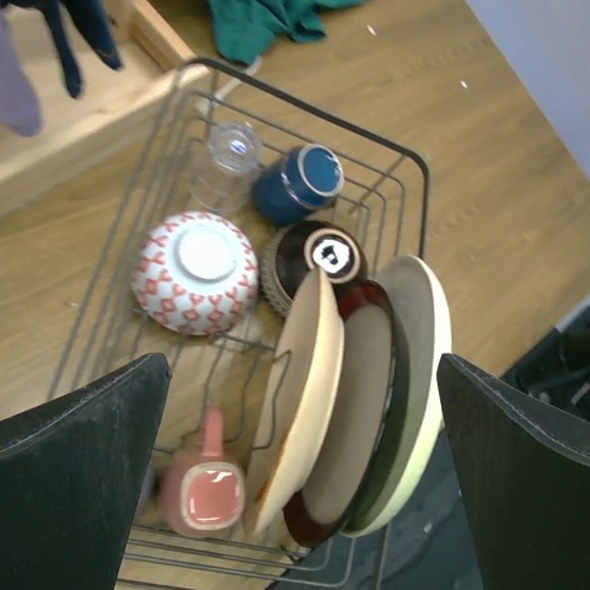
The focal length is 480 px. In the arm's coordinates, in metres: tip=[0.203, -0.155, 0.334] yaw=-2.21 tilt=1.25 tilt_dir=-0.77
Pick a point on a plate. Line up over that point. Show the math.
Plate: at (300, 439)
Spot straight below the gripper: (183, 437)
Gap right in the picture ≈ 0.048 m
Gap up in the picture ≈ -0.013 m
Picture right, in the arm's axes = (cos(yaw), sin(yaw)) = (cos(-2.21), sin(-2.21)) = (-0.597, -0.803)
Picture up, in the arm's axes = (-sin(yaw), cos(yaw)) = (0.803, -0.597)
Move = gap right × picture right + gap up × picture up = 0.048 × (-0.597, -0.803) + (-0.013) × (0.803, -0.597) = (-0.039, -0.031) m
Target = tip + move = (0.203, -0.155) + (-0.039, -0.031) = (0.164, -0.186) m
Length of the move = √((-0.039)² + (-0.031)²) = 0.050 m
Already lined up (within 0.02 m)? 0.050 ≥ 0.02, so no
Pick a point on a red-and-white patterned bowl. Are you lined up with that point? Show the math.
Red-and-white patterned bowl: at (193, 283)
Spot straight below the gripper: (183, 437)
Gap right in the picture ≈ -0.011 m (as if seen from straight overhead; perspective puts the point's pixel right of the landing spot)
Gap up in the picture ≈ 0.117 m
Picture right, in the arm's axes = (cos(yaw), sin(yaw)) = (cos(-2.21), sin(-2.21)) = (-0.597, -0.803)
Picture up, in the arm's axes = (-sin(yaw), cos(yaw)) = (0.803, -0.597)
Move = gap right × picture right + gap up × picture up = -0.011 × (-0.597, -0.803) + 0.117 × (0.803, -0.597) = (0.101, -0.061) m
Target = tip + move = (0.203, -0.155) + (0.101, -0.061) = (0.304, -0.216) m
Length of the move = √(0.101² + (-0.061)²) = 0.118 m
Lined up (within 0.02 m)? 0.118 ≥ 0.02, so no
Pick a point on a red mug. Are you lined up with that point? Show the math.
Red mug: at (202, 488)
Spot straight below the gripper: (183, 437)
Gap right in the picture ≈ 0.004 m
Gap up in the picture ≈ -0.041 m
Picture right, in the arm's axes = (cos(yaw), sin(yaw)) = (cos(-2.21), sin(-2.21)) = (-0.597, -0.803)
Picture up, in the arm's axes = (-sin(yaw), cos(yaw)) = (0.803, -0.597)
Move = gap right × picture right + gap up × picture up = 0.004 × (-0.597, -0.803) + (-0.041) × (0.803, -0.597) = (-0.035, 0.021) m
Target = tip + move = (0.203, -0.155) + (-0.035, 0.021) = (0.168, -0.134) m
Length of the move = √((-0.035)² + 0.021²) = 0.041 m
Lined up (within 0.02 m)? 0.041 ≥ 0.02, so no
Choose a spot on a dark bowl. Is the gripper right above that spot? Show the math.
Dark bowl: at (311, 242)
Spot straight below the gripper: (183, 437)
Gap right in the picture ≈ 0.088 m
Gap up in the picture ≈ 0.168 m
Picture right, in the arm's axes = (cos(yaw), sin(yaw)) = (cos(-2.21), sin(-2.21)) = (-0.597, -0.803)
Picture up, in the arm's axes = (-sin(yaw), cos(yaw)) = (0.803, -0.597)
Move = gap right × picture right + gap up × picture up = 0.088 × (-0.597, -0.803) + 0.168 × (0.803, -0.597) = (0.082, -0.171) m
Target = tip + move = (0.203, -0.155) + (0.082, -0.171) = (0.285, -0.326) m
Length of the move = √(0.082² + (-0.171)²) = 0.190 m
Lined up (within 0.02 m)? 0.190 ≥ 0.02, so no
